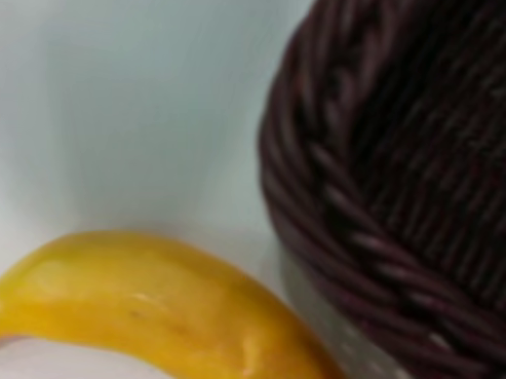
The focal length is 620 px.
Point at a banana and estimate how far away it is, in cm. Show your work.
Position in the image: (147, 307)
Edges: (134, 356), (141, 234)
Span in pixels = √((141 - 134)² + (356 - 234)²) = 122 px
Physical span ≈ 3.7 cm
Depth = focal length · physical span / span in pixels = 620 · 3.7 / 122 = 18.8 cm
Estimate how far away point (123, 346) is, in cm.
19.1
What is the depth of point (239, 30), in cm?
24.3
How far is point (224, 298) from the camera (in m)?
0.190
